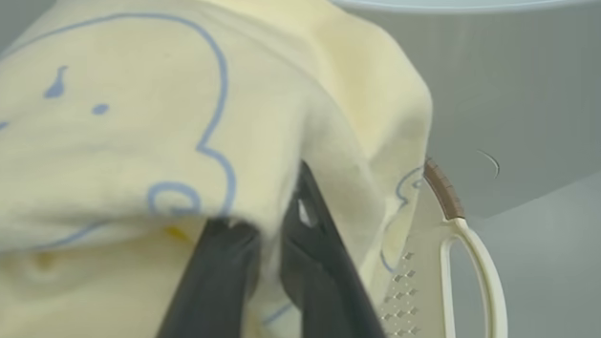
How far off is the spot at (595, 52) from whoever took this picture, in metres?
The depth is 0.254 metres.
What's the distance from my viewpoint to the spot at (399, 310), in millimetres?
Approximately 356 millimetres.
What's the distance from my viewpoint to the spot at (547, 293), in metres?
Maybe 0.519 metres.
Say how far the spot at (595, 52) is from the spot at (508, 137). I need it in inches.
Around 3.9 inches, point to point.
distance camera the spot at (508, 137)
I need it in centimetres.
That's 34.6 centimetres.
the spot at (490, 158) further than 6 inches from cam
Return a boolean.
true
